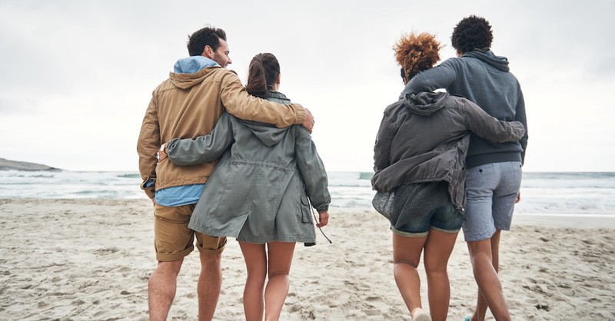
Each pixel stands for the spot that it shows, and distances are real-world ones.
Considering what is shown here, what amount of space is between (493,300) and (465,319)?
2.92ft

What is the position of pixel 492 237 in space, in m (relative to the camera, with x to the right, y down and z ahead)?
(1.21, 0.51, 2.28)

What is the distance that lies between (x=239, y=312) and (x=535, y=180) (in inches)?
921

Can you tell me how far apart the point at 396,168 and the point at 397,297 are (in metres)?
1.77

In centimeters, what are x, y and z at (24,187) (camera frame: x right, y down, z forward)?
(-1361, 131, 1673)

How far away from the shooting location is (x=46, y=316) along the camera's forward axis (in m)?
2.69

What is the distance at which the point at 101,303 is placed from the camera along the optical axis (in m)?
2.95

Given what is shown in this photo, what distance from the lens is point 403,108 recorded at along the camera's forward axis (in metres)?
2.04

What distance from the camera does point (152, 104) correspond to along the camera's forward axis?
212 centimetres

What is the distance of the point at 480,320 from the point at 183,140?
7.63 ft

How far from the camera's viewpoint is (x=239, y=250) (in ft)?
16.1

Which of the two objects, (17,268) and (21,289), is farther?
(17,268)

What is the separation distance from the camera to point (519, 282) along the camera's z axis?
11.9 ft

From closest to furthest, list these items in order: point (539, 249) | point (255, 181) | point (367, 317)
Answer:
point (255, 181), point (367, 317), point (539, 249)

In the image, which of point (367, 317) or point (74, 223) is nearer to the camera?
point (367, 317)

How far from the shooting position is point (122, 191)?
51.1ft

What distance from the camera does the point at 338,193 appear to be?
15.4 m

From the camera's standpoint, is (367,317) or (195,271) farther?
(195,271)

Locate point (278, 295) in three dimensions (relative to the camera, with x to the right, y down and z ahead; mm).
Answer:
(-160, 750, 1937)

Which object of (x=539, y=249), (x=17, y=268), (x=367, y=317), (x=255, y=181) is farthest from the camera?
(x=539, y=249)

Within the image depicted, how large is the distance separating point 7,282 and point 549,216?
10.3m

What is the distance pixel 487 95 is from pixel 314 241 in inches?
52.9

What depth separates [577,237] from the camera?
572 centimetres
